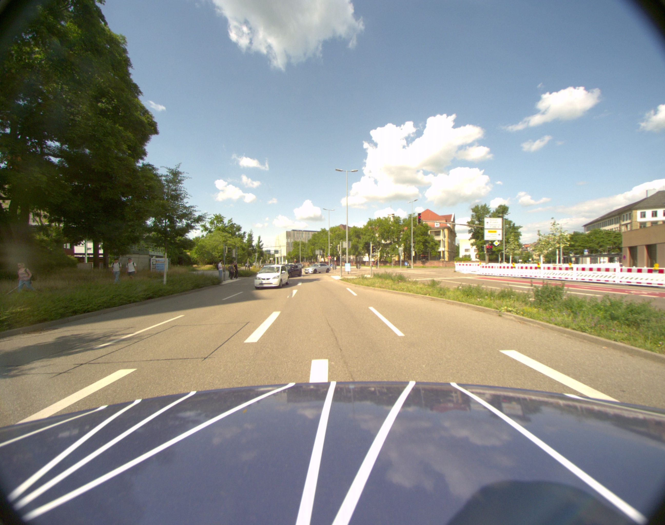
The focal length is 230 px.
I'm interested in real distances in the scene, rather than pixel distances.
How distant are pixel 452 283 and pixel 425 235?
2676 inches

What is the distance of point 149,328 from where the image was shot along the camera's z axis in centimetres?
648

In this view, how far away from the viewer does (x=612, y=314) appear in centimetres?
527

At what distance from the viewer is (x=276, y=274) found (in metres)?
14.7

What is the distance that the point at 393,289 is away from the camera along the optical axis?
11.8 meters

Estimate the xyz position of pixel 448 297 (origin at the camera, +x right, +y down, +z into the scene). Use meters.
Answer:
(4.89, 1.37, 9.98)

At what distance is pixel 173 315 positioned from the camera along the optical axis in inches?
316

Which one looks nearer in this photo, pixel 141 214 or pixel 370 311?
pixel 370 311

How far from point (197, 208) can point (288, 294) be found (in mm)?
7063

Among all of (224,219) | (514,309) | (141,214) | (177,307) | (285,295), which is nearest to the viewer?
(514,309)

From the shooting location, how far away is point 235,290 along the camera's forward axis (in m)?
14.9

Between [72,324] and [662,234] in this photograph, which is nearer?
[72,324]

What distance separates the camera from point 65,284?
13582mm

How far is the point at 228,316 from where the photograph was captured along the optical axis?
765cm

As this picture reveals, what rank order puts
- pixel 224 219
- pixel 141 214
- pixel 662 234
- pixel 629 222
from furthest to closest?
1. pixel 629 222
2. pixel 224 219
3. pixel 662 234
4. pixel 141 214

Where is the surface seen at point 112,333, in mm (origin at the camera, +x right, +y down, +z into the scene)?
(-5728, 1774, 6035)

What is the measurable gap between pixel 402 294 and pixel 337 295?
3.06 m

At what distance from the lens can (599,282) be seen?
14681mm

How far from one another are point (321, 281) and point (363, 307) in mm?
12255

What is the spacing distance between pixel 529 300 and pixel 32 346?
13.2m

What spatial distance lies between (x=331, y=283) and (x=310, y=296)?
270 inches

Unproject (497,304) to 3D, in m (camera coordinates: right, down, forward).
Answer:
(5.28, 1.29, 7.54)

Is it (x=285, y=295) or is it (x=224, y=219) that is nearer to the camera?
(x=285, y=295)
